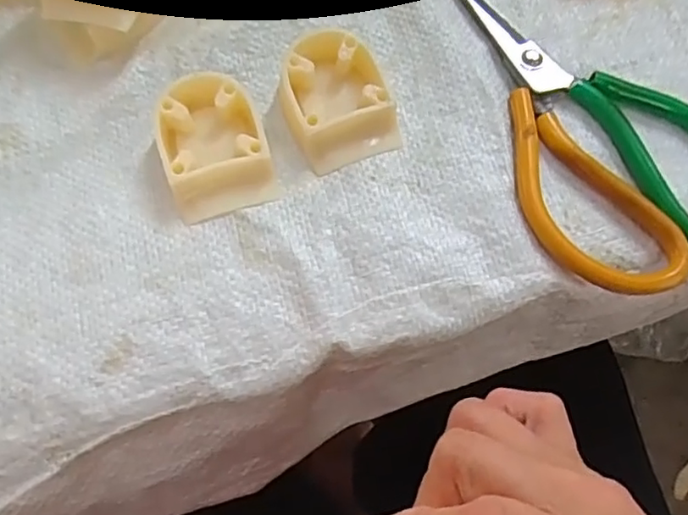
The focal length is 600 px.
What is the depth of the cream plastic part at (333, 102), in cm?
27.4
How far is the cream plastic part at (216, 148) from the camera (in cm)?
26.5
